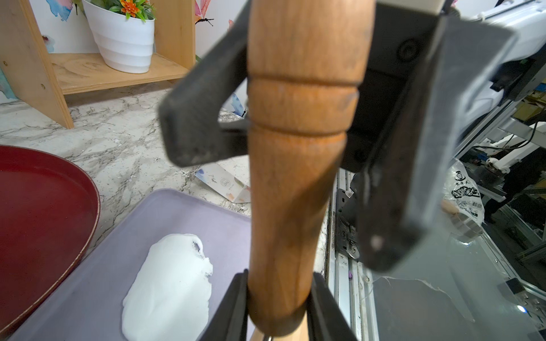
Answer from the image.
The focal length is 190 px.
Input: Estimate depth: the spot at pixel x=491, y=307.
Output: 446 millimetres.
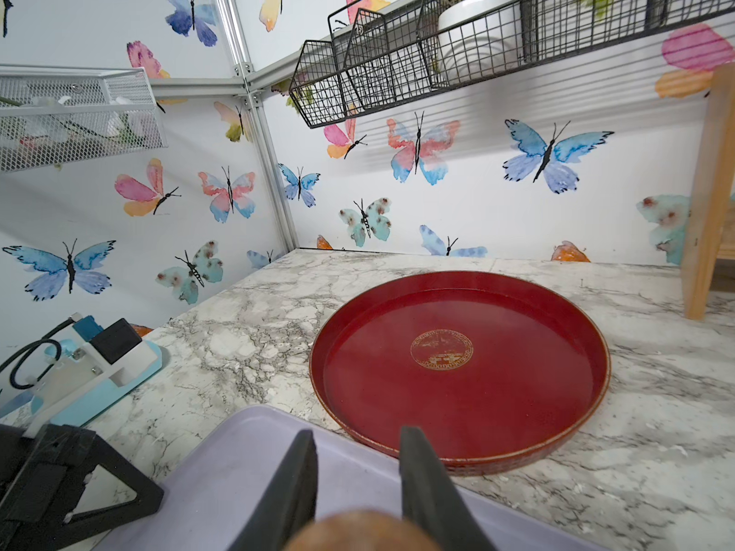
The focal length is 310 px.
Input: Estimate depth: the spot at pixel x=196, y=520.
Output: 235 millimetres.
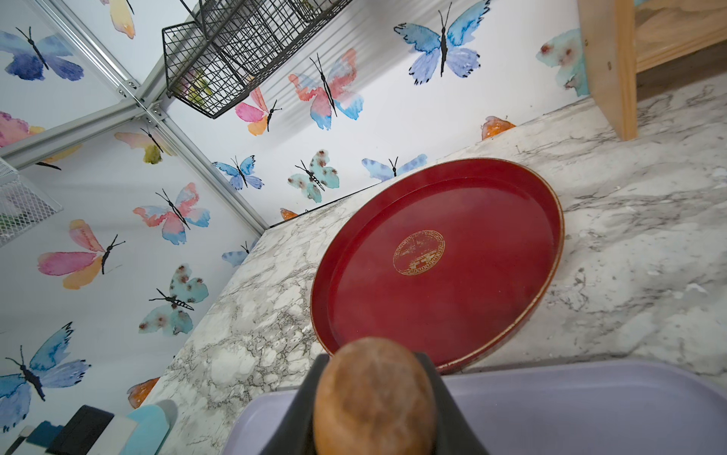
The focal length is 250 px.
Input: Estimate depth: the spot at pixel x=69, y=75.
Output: 513 millimetres.
